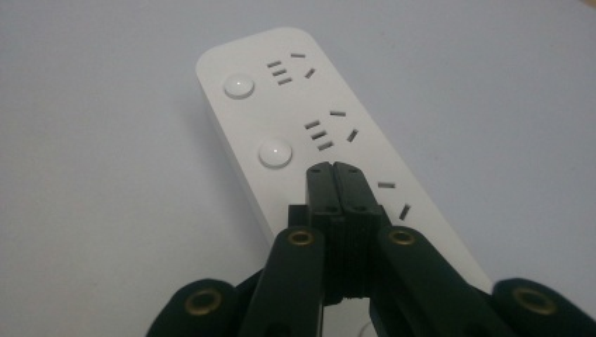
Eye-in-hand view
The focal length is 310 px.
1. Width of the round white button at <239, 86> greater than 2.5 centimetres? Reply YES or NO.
NO
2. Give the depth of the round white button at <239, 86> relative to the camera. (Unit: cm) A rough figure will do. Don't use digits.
fifteen centimetres
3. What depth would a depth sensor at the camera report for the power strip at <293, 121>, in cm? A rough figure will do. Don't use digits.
fourteen centimetres
